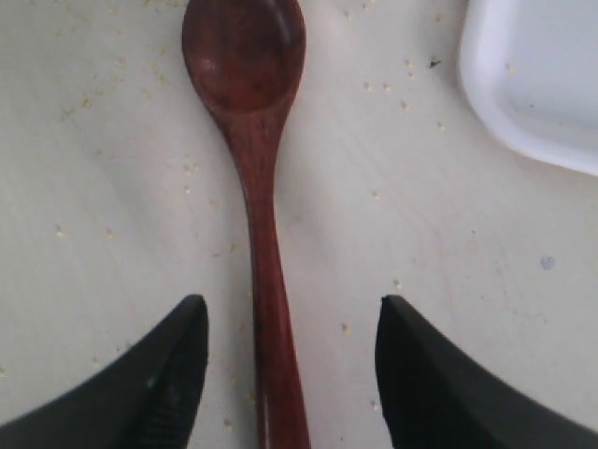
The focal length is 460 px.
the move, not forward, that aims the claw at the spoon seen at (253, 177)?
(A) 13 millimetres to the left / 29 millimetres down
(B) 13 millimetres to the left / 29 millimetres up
B
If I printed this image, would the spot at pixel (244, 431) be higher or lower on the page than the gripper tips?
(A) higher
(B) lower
B
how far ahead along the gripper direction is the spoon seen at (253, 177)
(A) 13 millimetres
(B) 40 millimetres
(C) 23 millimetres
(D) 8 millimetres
B
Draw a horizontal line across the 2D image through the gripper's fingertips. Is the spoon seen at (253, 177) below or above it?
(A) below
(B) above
B
